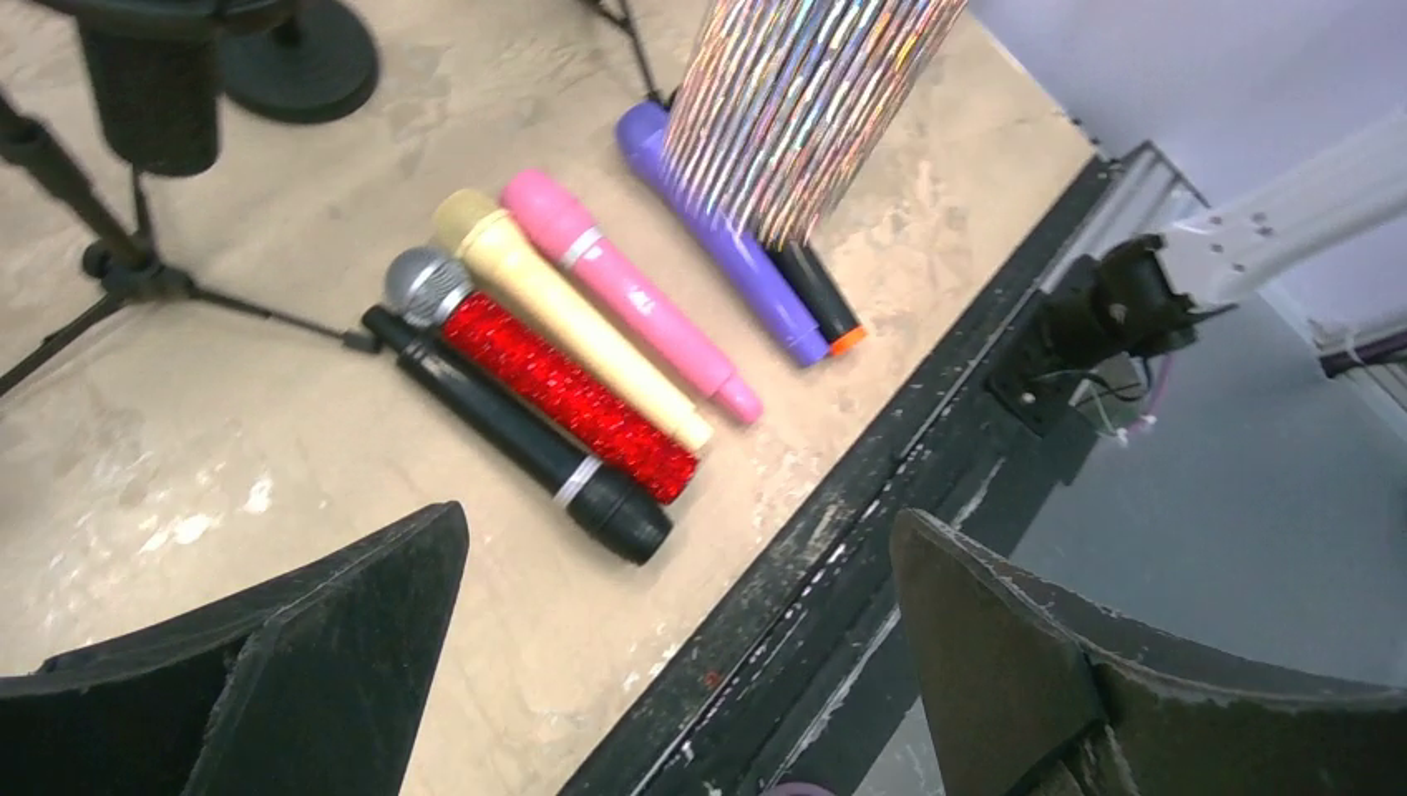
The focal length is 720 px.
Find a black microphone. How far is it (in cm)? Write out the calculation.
Location: (603, 498)
Edges: (374, 307), (658, 547)
Size in the image = √((658 − 374)² + (547 − 307)²) = 372 px
True size ≈ 23.2 cm
Depth = focal length × true size / size in the image = 720 × 23.2 / 372 = 44.9 cm
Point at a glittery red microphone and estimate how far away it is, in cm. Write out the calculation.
Location: (432, 294)
Edges: (395, 261), (677, 493)
Size in the image = √((677 − 395)² + (493 − 261)²) = 365 px
True size ≈ 22.6 cm
Depth = focal length × true size / size in the image = 720 × 22.6 / 365 = 44.6 cm
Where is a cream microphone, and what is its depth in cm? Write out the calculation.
Location: (477, 231)
Edges: (445, 202), (707, 438)
Size in the image = √((707 − 445)² + (438 − 202)²) = 353 px
True size ≈ 23.0 cm
Depth = focal length × true size / size in the image = 720 × 23.0 / 353 = 46.9 cm
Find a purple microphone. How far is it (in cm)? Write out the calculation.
Location: (730, 244)
Edges: (629, 112), (809, 364)
Size in the image = √((809 − 629)² + (364 − 112)²) = 310 px
True size ≈ 22.9 cm
Depth = focal length × true size / size in the image = 720 × 22.9 / 310 = 53.2 cm
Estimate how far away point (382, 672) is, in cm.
10.9
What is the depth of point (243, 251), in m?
0.450
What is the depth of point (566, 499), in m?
0.440
